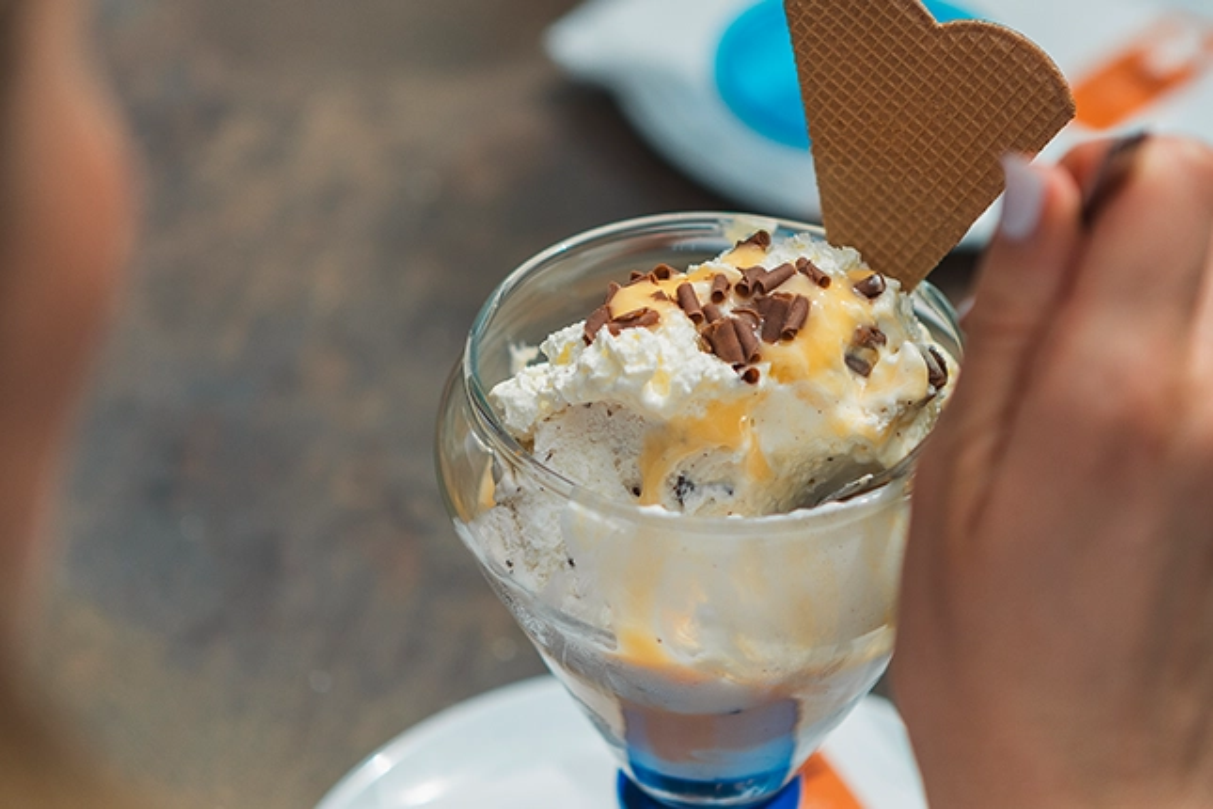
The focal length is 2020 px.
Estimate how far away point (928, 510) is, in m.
0.317
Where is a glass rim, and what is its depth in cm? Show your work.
Pixel: (655, 512)
Edges: (471, 332), (911, 467)
Size in the image = √((911 - 471)² + (467 - 332)²) = 460 px
Real size ≈ 8.7 cm
Distance = focal length × real size / size in the image = 2020 × 8.7 / 460 = 38.2 cm
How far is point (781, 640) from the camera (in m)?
0.380
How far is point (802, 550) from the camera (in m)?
0.370
